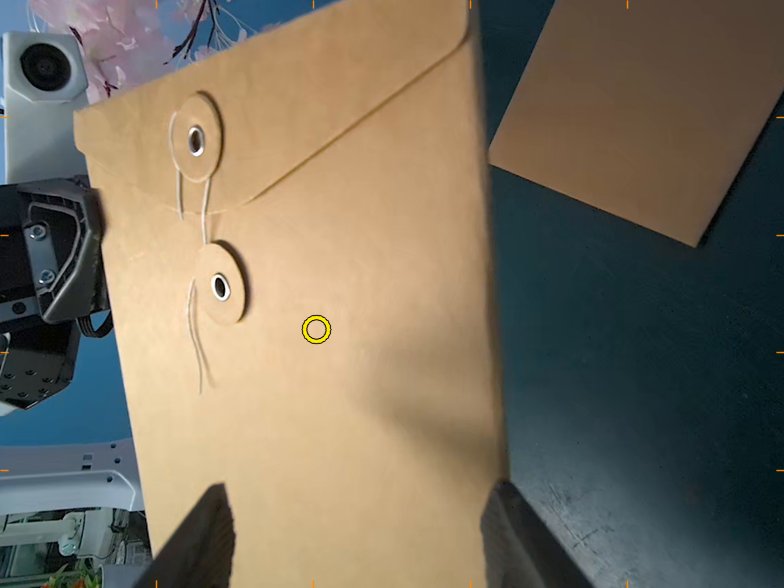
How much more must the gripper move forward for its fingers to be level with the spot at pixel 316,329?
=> 4 cm
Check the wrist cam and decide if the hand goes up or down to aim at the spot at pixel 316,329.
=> up
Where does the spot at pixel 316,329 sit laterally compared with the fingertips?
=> 1 cm to the left
